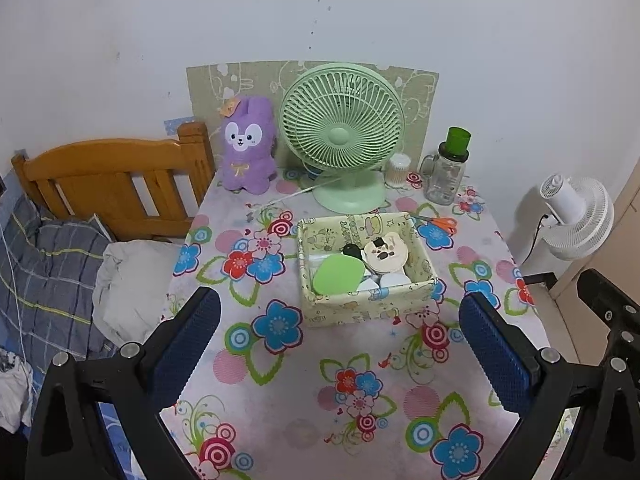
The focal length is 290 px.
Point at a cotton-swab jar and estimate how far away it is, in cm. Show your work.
Pixel: (399, 170)
Opposite edges: (391, 186), (402, 153)
Size in the image = √((402 - 391)² + (186 - 153)²) = 35 px
Real size ≈ 8.9 cm
Distance from the camera = focal length · real size / size in the image = 290 · 8.9 / 35 = 73.7 cm
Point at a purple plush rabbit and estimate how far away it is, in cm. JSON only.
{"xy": [246, 151], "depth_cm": 60.7}
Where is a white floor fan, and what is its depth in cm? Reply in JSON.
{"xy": [576, 217], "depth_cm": 66.2}
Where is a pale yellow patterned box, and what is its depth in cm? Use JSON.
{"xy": [372, 304], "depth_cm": 39.3}
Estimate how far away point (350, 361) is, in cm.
39.1
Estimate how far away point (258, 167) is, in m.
0.631
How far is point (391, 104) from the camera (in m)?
0.436
